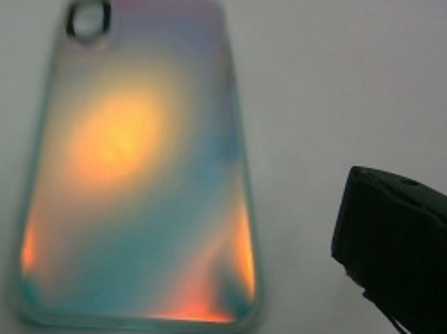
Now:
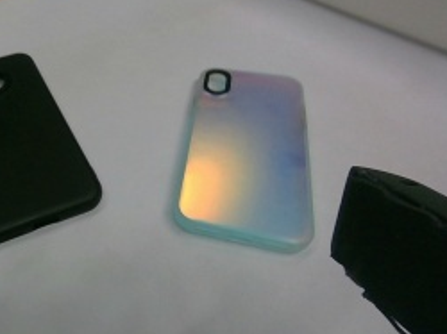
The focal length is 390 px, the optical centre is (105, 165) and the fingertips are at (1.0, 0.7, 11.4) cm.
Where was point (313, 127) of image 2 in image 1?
[246, 77]
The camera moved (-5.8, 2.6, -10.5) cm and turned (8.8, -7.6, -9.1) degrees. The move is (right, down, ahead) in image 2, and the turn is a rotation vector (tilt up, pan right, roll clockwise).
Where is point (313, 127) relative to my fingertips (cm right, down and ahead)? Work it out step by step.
In image 1: (246, 77)
Lens distortion: small
With the camera's turn undone = (246, 77) rotated by (-8.8, 7.6, 9.1) degrees = (313, 163)
Disparity in y = 163 - 127 = 36 px
Pixels from centre = 163 - 165 = -2 px
Depth = (focal length * move down - pixels from centre * move ahead) / disparity = (390 * 2.6 - (-2) * (-10.5)) / 36 = (1014 - 21) / 36 = 993 / 36 = 27.6 cm
Right of the camera = (x - centre x) * depth / focal length = (313 - 105) * 27.6 / 390 = 14.7 cm
Down from the camera = (y - centre y) * depth / focal length = (127 - 165) * 27.6 / 390 = -2.7 cm
Offset = (right, down, depth) - fingertips = (14.7, -2.7, 27.6) - (1.0, 0.7, 11.4) = (13.7, -3.4, 16.2) cm
Would the fingertips close on that exact spot? no
